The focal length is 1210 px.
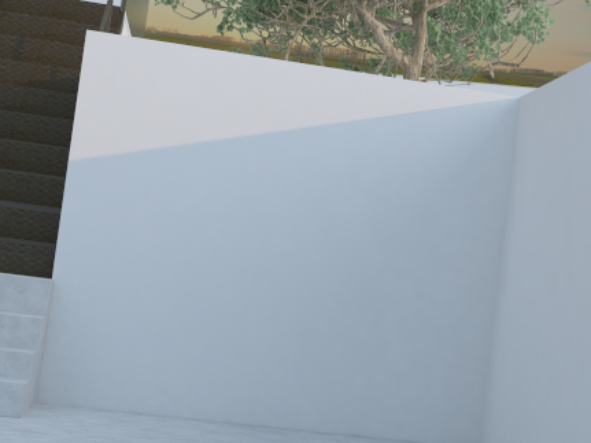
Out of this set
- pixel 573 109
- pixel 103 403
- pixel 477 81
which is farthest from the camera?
pixel 477 81

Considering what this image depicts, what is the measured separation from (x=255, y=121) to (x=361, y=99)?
2.21 feet

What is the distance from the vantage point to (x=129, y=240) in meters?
7.41

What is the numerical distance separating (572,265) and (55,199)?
3562 mm

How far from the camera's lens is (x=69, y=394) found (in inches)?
289

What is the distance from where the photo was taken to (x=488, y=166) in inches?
300

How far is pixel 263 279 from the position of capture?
747 cm

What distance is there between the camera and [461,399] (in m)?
7.55

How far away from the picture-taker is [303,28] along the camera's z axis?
16.2 metres

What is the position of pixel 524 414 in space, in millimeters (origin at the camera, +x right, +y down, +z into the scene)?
(1273, 1076, 6642)

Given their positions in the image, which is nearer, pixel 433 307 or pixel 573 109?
pixel 573 109

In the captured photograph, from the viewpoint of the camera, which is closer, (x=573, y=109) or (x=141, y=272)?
(x=573, y=109)

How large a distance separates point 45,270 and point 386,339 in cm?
212

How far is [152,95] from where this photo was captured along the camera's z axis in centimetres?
746

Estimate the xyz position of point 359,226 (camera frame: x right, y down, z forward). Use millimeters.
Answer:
(404, 35, 7536)

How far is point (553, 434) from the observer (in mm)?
6097

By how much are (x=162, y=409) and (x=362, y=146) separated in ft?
6.63

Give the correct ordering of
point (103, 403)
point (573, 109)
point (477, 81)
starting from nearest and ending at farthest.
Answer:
point (573, 109) → point (103, 403) → point (477, 81)

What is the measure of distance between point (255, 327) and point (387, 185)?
120 cm

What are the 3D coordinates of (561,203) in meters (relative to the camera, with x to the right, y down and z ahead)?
(1.44, -0.10, 6.48)

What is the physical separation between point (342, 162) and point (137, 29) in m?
5.03

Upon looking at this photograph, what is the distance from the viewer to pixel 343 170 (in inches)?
297
